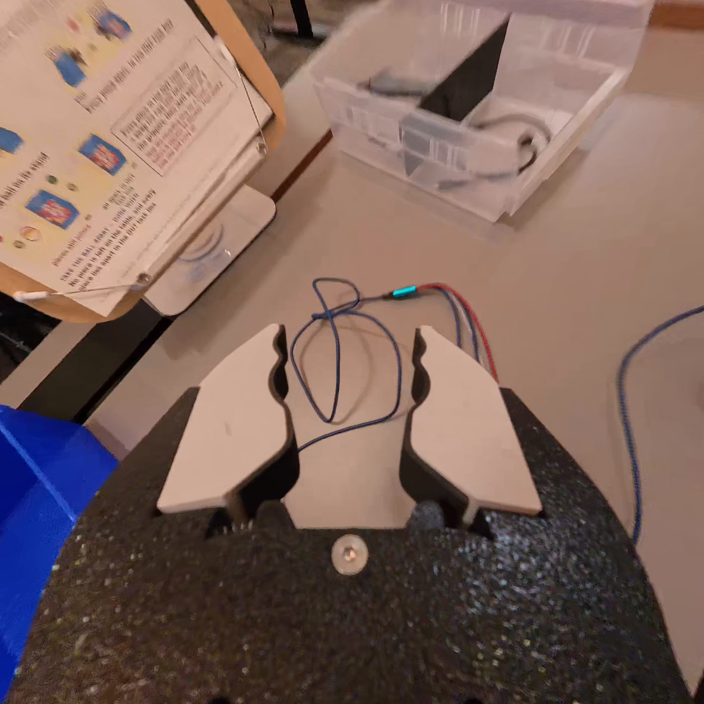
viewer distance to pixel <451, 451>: 71 mm
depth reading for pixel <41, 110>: 235 mm
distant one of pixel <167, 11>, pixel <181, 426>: pixel <167, 11>
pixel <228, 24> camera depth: 294 mm
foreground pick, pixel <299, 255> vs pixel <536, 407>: pixel <536, 407>
